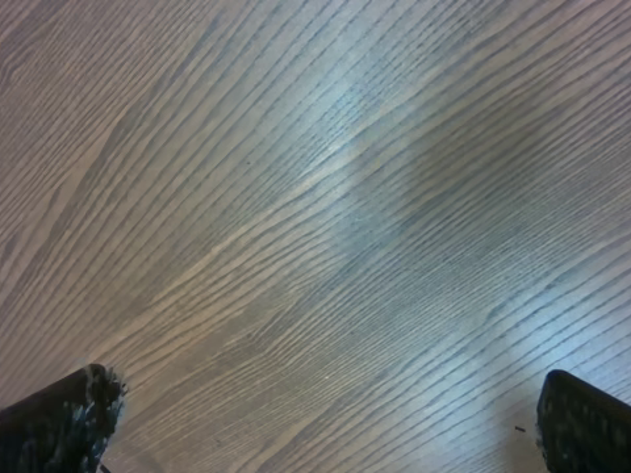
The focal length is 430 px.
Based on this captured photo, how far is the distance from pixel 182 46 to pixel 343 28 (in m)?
0.115

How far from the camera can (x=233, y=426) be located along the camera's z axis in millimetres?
392

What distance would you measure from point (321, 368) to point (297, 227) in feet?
0.399

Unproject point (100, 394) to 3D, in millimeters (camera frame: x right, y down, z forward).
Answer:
(-43, 32, 87)

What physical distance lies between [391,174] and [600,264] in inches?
6.21

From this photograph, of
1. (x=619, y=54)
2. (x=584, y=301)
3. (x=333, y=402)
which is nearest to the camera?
(x=619, y=54)

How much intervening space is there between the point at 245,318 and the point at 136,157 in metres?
0.154

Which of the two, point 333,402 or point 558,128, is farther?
point 333,402

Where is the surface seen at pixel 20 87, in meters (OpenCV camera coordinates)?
(-0.229, -0.116, 0.338)

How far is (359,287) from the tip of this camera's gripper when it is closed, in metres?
0.234

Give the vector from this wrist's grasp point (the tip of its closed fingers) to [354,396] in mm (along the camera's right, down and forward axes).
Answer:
(29, 99, 261)

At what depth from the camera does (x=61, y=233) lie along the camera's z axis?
370mm

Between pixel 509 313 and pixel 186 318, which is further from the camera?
pixel 186 318

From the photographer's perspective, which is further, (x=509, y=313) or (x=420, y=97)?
(x=509, y=313)

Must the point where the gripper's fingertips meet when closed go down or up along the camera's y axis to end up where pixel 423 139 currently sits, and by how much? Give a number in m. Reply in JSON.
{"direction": "up", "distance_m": 0.100}

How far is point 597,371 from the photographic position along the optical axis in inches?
12.08

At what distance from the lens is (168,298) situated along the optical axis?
14.41 inches

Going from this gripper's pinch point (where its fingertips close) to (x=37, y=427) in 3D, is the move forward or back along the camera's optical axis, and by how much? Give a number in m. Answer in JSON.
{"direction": "back", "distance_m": 0.025}

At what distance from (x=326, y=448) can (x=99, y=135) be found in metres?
0.323

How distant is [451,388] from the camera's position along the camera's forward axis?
0.336 m

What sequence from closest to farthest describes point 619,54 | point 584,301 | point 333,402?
1. point 619,54
2. point 584,301
3. point 333,402

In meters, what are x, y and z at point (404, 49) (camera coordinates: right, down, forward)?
(0.058, -0.121, 0.273)

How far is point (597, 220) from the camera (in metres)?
0.277

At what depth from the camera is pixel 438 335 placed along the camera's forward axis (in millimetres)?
325

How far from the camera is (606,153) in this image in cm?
26.5

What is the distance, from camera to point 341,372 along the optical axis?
0.352m

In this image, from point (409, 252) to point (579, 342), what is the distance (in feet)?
0.464
